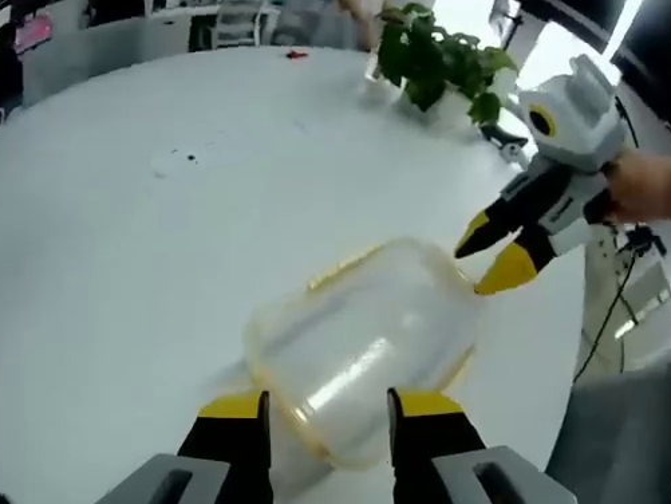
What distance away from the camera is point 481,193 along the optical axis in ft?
1.607

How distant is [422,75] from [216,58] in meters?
0.584

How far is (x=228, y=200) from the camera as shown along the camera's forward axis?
31.0cm

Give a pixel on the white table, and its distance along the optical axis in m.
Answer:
(97, 244), 0.227 m

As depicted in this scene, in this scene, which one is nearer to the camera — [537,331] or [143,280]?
[143,280]

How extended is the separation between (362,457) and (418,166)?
17.56 inches

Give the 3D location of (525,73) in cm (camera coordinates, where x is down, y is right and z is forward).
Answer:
(-320.0, 338.6, 344.9)

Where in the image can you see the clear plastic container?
(359,345)

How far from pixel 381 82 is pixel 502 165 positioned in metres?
0.442

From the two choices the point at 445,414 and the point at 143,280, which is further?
the point at 143,280

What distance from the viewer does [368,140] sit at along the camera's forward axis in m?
0.487

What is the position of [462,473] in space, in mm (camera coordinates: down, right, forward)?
(52, 30, 47)

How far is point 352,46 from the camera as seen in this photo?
1.142m

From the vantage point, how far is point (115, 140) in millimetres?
333

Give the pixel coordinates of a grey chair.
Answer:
(626, 445)

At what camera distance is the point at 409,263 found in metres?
0.321

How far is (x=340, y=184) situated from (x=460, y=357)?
263 mm

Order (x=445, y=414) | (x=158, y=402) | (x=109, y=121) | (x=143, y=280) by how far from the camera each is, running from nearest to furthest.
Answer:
1. (x=445, y=414)
2. (x=158, y=402)
3. (x=143, y=280)
4. (x=109, y=121)

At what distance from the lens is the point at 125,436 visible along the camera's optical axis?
13.8 centimetres

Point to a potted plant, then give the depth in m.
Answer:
(438, 63), 0.482 m

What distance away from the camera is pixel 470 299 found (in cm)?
31.2
